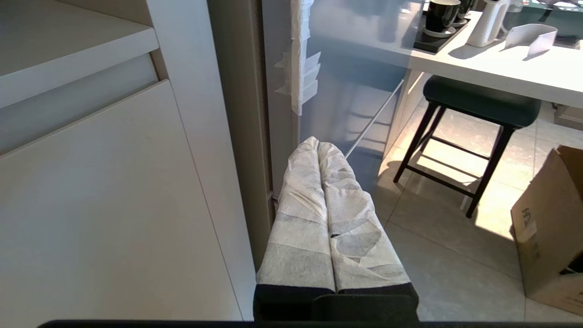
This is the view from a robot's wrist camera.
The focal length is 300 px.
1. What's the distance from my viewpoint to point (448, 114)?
about 2.048 m
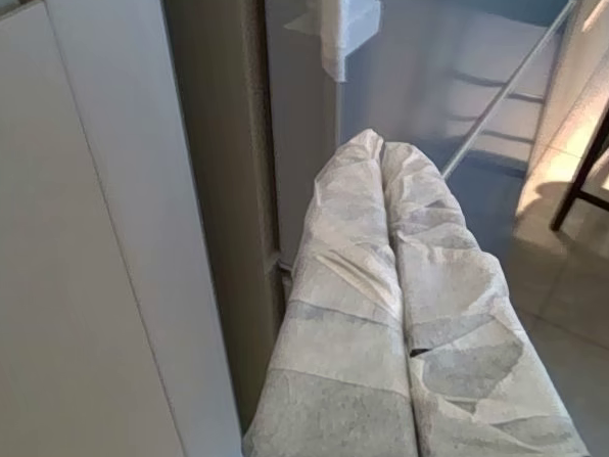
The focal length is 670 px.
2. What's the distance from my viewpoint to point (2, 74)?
about 0.280 m
